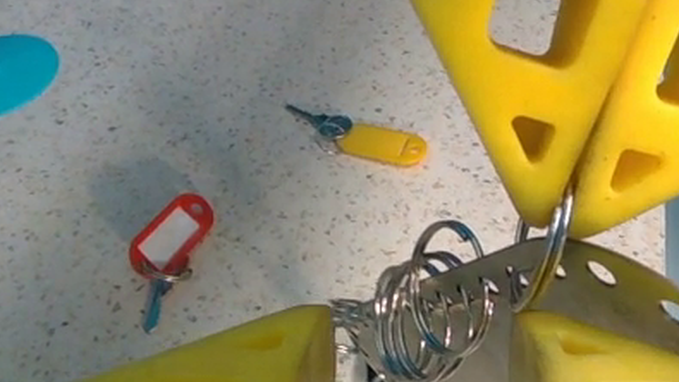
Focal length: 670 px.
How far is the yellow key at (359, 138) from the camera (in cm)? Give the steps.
Real span ≈ 6.3 cm
Edge pixels: (312, 126), (425, 156)
Span in pixels = √((425 - 312)² + (156 - 126)²) = 117 px
Depth = focal length × real span / span in pixels = 670 × 6.3 / 117 = 36.1 cm
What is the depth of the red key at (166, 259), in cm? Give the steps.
Real span ≈ 2.9 cm
Edge pixels: (133, 238), (188, 273)
Span in pixels = √((188 - 133)² + (273 - 238)²) = 65 px
Depth = focal length × real span / span in pixels = 670 × 2.9 / 65 = 29.9 cm
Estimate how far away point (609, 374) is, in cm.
7.2
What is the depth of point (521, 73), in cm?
7.2
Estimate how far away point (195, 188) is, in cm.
33.2
